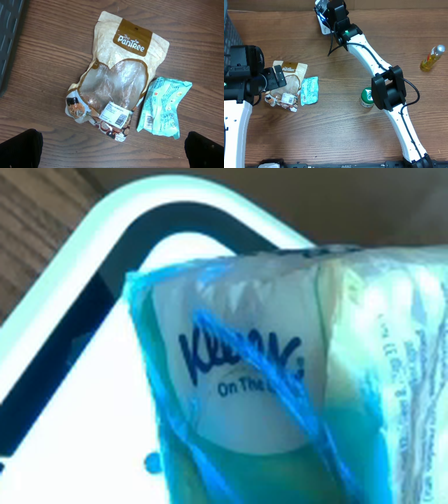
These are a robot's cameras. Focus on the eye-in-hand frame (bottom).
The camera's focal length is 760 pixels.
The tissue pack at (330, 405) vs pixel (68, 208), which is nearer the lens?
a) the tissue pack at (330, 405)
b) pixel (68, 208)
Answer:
a) the tissue pack at (330, 405)
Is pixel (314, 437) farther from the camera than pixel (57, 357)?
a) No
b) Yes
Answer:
a) No
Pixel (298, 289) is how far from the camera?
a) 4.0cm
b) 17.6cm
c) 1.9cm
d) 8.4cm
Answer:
d) 8.4cm
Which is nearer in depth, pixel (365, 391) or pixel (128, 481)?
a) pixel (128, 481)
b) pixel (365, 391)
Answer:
b) pixel (365, 391)
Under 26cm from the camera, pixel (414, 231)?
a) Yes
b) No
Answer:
a) Yes
